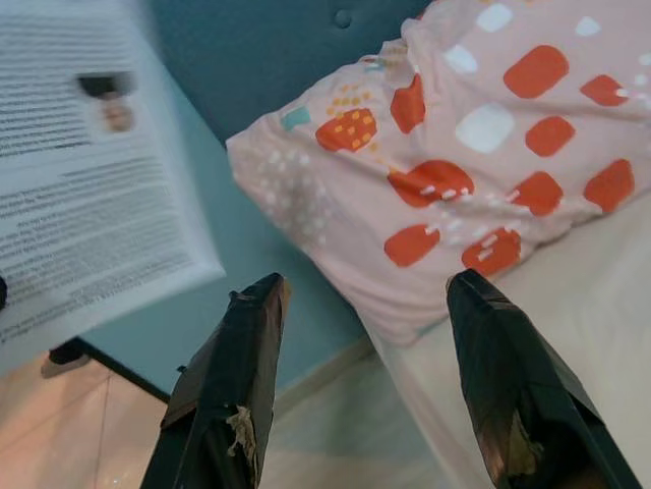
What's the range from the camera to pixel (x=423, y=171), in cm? 42.0 cm
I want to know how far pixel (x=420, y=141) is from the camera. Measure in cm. 41.8 cm
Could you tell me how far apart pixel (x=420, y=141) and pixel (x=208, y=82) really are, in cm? 27.6 cm
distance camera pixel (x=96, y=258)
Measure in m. 0.234 m
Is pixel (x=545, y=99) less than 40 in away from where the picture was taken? yes
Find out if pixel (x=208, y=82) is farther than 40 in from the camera no
